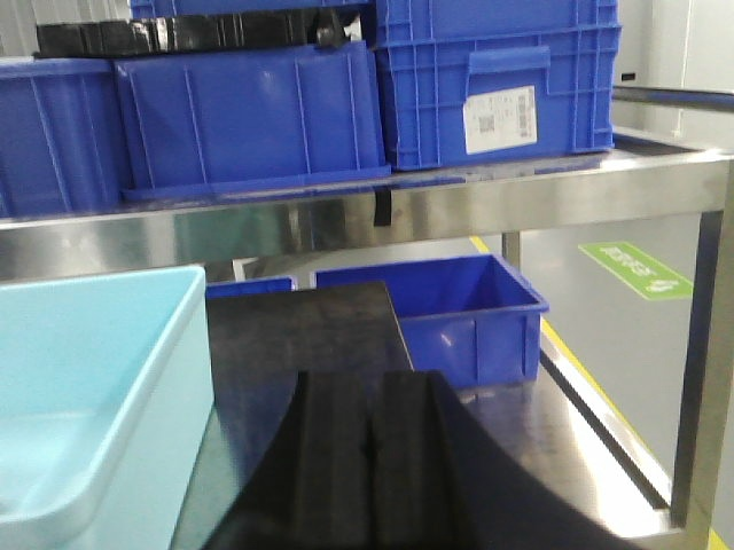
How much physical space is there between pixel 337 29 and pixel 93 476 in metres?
0.641

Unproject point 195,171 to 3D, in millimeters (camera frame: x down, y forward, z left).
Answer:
(-113, 747, 224)

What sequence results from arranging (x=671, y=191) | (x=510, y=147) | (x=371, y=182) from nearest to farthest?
(x=671, y=191) < (x=371, y=182) < (x=510, y=147)

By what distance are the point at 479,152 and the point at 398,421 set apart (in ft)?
2.362

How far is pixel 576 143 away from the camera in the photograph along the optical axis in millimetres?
784

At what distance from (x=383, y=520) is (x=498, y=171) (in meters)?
0.644

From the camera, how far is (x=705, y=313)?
0.653 meters

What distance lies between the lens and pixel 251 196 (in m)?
0.656

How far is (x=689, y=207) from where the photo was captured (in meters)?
0.609

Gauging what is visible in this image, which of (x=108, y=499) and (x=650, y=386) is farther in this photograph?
(x=650, y=386)

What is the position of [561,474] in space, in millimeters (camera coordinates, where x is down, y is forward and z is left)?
(341, 893, -305)

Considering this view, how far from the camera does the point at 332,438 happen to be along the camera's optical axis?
93 millimetres

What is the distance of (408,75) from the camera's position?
74.4 cm

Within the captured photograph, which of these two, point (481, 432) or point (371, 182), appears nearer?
point (481, 432)

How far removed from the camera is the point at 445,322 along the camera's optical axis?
1089mm

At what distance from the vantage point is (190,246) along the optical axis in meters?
0.589

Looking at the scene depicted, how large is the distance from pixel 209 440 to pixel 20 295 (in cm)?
16.5

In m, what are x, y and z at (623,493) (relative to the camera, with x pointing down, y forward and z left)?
(0.349, 0.843, -0.379)

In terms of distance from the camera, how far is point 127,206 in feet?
2.124

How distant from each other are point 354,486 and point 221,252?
0.533 meters

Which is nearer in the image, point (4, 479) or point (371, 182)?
point (4, 479)

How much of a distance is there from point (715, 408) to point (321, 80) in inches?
24.82

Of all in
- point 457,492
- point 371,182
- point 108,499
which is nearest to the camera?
point 457,492
